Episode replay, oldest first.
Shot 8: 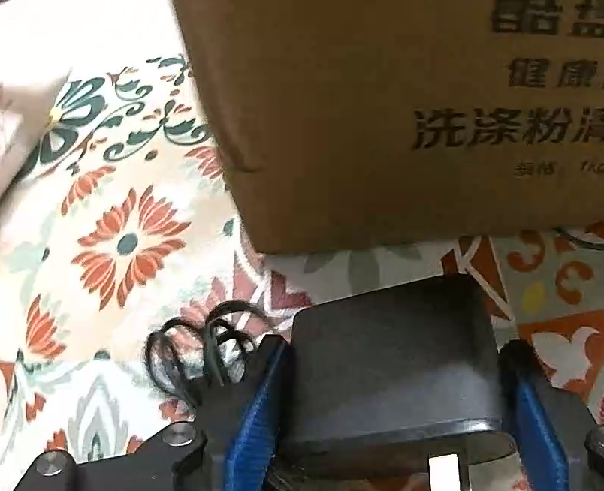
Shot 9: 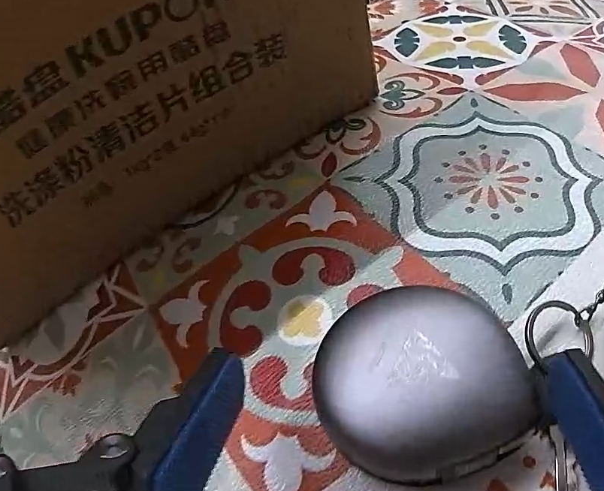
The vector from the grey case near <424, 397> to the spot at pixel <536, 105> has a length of 0.165 m.
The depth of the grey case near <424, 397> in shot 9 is 0.099 m.
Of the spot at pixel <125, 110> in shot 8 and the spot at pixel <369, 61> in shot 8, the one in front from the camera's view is the spot at pixel <369, 61> in shot 8.
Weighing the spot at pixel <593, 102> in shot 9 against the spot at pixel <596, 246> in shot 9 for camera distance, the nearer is the spot at pixel <596, 246> in shot 9.
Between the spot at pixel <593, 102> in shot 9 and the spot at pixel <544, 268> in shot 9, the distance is 0.112 m.
